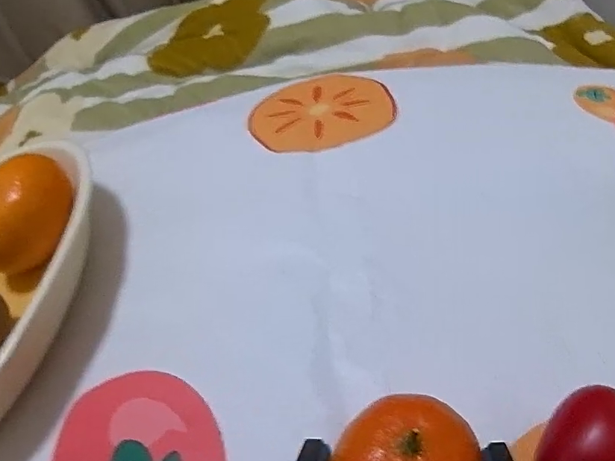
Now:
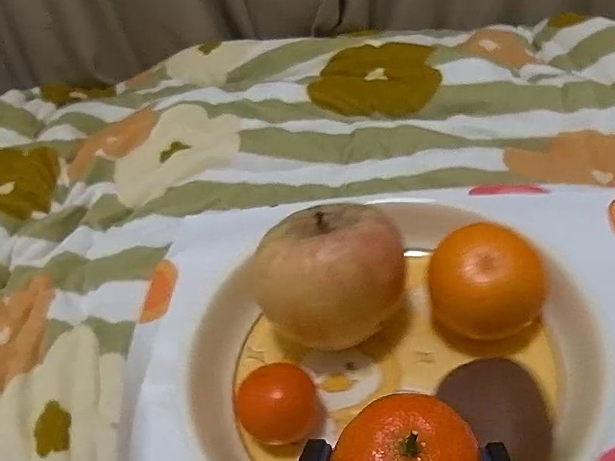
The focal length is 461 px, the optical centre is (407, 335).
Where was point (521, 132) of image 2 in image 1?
[343, 61]
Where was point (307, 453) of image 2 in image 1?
on the gripper
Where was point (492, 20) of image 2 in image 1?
out of view
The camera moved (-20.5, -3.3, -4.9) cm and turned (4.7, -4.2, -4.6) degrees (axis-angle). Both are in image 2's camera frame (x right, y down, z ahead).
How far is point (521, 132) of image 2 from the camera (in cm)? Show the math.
Same point in image 1: (343, 61)
Lens distortion: too large to triangulate
Estimated depth ≈ 68.0 cm
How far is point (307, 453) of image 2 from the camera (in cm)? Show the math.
Same point in image 1: it moves with the camera, so can't triangulate
Estimated depth ≈ 11.0 cm
